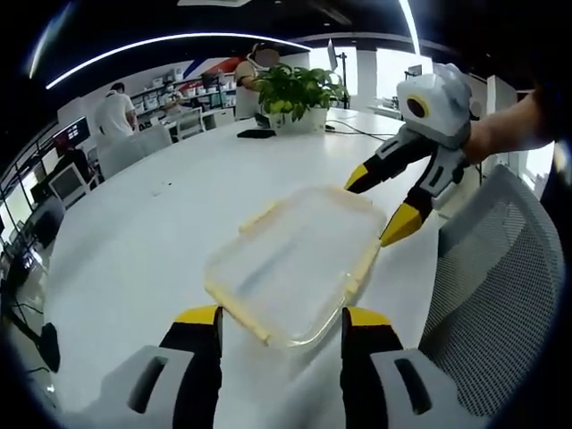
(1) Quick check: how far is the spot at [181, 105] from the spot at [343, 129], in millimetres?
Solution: 5155 millimetres
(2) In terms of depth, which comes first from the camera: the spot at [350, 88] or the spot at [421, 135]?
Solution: the spot at [421, 135]
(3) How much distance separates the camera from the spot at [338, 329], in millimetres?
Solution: 157 millimetres
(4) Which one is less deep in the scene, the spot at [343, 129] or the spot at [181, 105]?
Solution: the spot at [343, 129]
